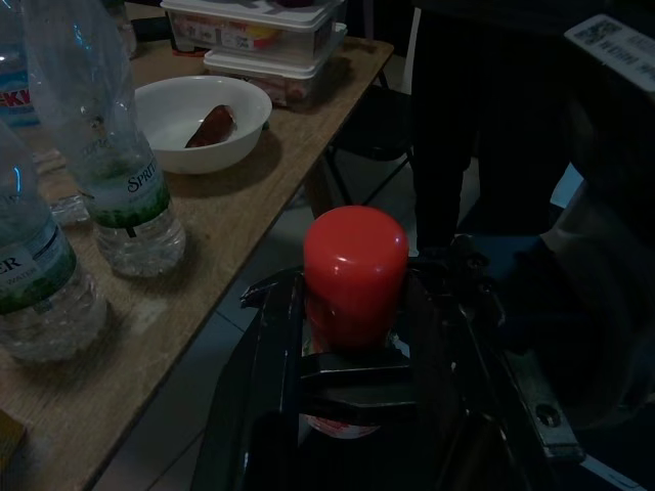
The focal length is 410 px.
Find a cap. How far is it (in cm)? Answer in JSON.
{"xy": [355, 265], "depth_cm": 9.8}
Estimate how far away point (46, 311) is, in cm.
23.4
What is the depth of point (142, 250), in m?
0.295
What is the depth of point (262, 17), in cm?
47.0
